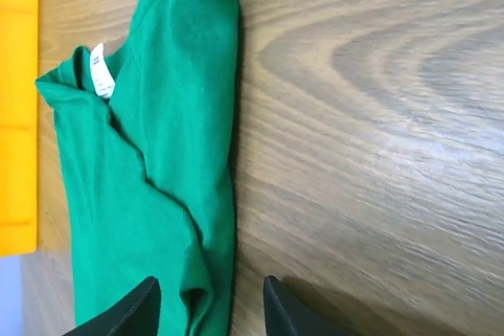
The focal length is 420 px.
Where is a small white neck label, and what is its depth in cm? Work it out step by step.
Pixel: (104, 82)
Opposite edges: (93, 49), (109, 99)
Apparent size = √((109 − 93)² + (99 − 49)²) = 52 px
True size ≈ 3.1 cm
Depth = focal length × true size / apparent size = 420 × 3.1 / 52 = 25.0 cm
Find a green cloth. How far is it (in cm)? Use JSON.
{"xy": [143, 152], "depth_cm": 21.8}
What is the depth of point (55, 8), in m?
0.384
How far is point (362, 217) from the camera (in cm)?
11.7
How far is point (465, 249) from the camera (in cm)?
9.4
